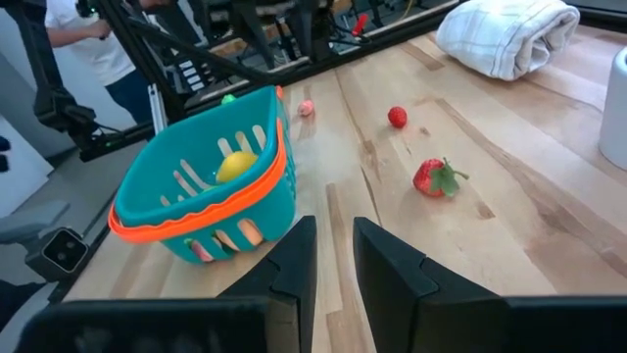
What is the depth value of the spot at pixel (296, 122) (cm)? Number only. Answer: 53.9
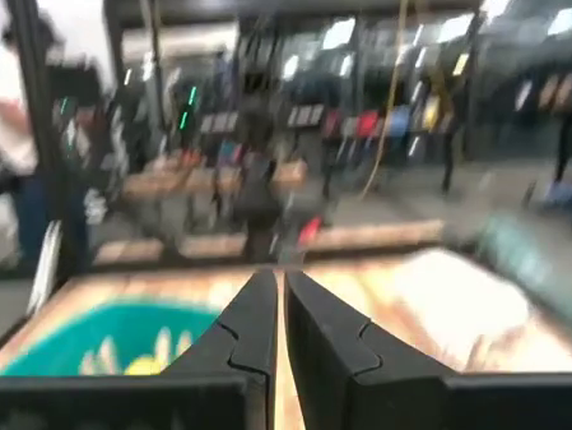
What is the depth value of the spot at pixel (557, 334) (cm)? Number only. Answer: 54.5
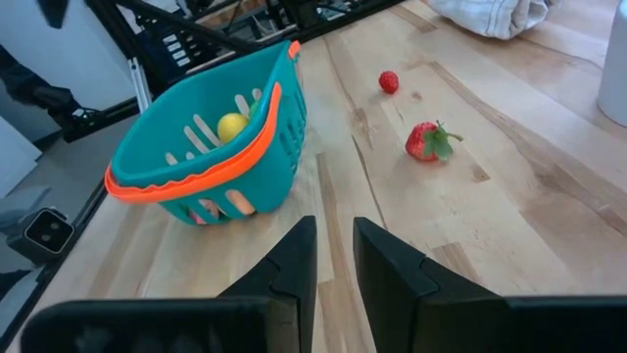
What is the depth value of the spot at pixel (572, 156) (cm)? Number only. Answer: 23.3
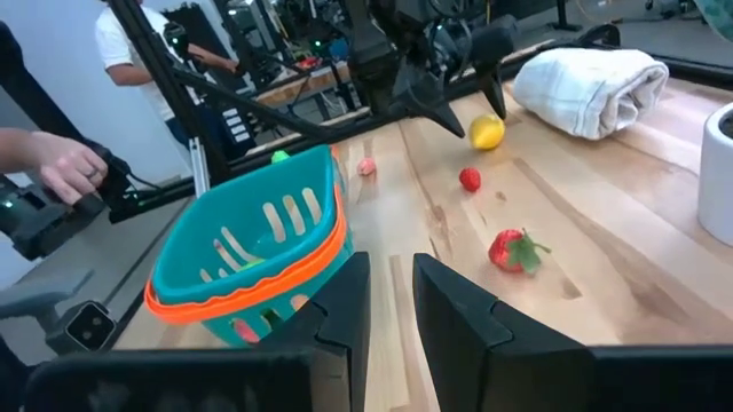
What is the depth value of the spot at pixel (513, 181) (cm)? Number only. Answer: 41.3
